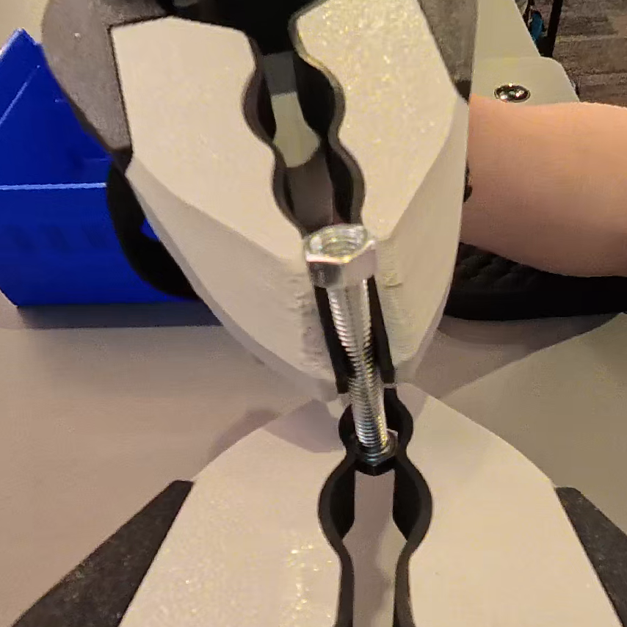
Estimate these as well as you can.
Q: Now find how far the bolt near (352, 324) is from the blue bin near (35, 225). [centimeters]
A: About 35 cm apart.
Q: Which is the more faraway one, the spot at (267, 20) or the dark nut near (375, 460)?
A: The spot at (267, 20) sits farther back.
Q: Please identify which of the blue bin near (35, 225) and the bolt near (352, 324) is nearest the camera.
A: Should be the bolt.
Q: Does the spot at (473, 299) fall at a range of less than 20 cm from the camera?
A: No
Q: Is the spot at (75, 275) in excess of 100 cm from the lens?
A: No
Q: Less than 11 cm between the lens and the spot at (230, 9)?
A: No
